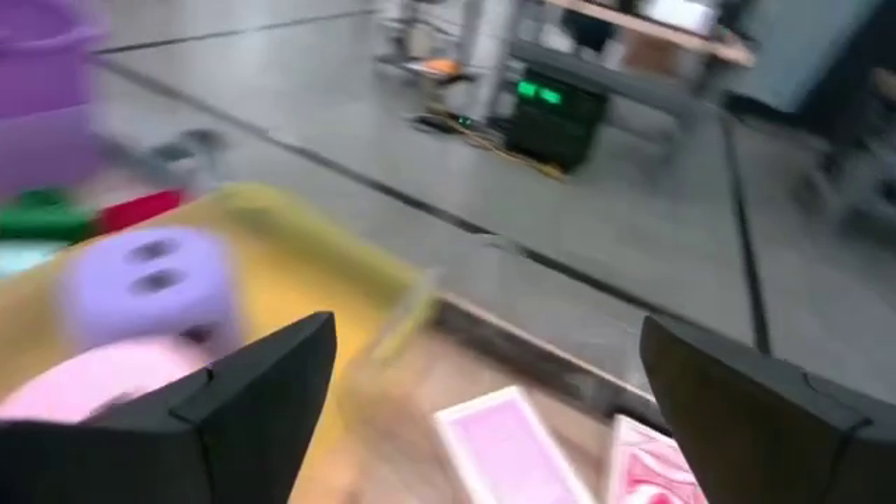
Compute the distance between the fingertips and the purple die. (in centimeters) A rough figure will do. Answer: Roughly 22cm
